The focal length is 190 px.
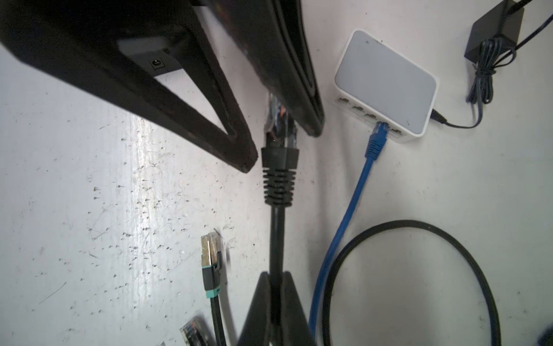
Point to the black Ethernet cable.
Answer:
(276, 239)

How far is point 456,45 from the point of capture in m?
0.237

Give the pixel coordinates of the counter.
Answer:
(89,210)

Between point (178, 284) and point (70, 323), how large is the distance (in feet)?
0.251

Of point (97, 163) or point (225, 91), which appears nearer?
point (225, 91)

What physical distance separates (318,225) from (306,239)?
0.017 metres

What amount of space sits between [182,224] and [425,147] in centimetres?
25.5

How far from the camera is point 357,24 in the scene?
0.714ft

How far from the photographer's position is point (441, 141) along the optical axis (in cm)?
21.6

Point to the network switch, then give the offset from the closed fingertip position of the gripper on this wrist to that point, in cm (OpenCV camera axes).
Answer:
(386, 81), offset (10.8, -13.0, 9.3)

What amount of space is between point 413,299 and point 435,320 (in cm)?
3.0

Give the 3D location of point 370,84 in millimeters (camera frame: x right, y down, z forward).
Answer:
(90, -76, 184)

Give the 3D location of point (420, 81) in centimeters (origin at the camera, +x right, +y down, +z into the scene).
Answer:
(14.5, -8.3, 19.4)

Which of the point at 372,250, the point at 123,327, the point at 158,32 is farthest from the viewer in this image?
the point at 372,250

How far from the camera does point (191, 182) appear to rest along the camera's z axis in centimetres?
16.8

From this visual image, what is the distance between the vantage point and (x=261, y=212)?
175 mm

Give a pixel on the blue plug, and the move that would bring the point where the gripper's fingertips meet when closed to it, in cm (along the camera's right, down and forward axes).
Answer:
[378,137], offset (10.0, -8.0, 9.2)

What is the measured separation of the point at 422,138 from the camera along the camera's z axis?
0.212m

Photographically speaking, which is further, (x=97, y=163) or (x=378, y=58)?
(x=378, y=58)

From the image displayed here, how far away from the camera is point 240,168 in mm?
88

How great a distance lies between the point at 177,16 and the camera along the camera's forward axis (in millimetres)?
84
